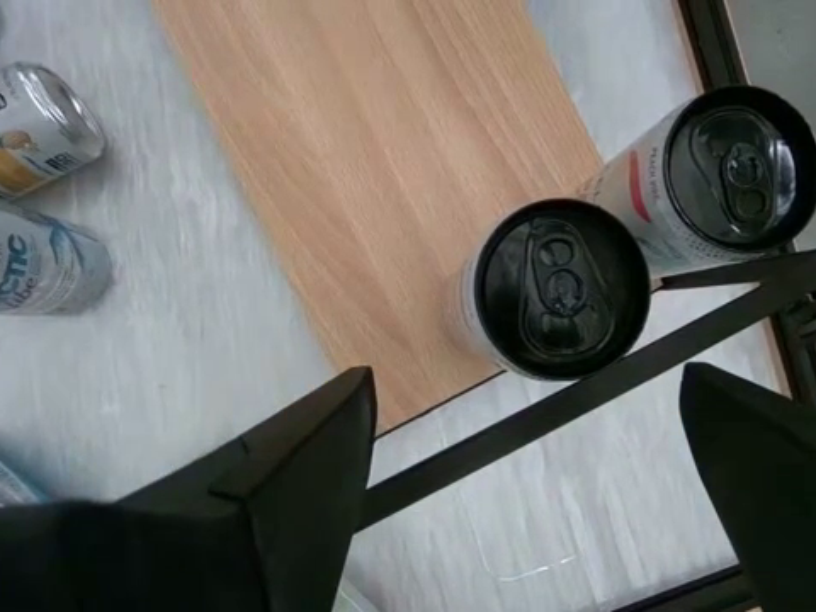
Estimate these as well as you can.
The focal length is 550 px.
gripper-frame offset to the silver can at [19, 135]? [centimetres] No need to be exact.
24 cm left; 4 cm up; 20 cm forward.

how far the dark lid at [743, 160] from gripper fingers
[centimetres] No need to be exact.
12 cm.

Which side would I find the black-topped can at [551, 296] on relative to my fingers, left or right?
Right.

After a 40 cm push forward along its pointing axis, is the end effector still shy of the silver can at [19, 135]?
No.

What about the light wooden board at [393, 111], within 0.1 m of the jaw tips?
No.

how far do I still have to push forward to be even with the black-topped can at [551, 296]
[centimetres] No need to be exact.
6 cm.

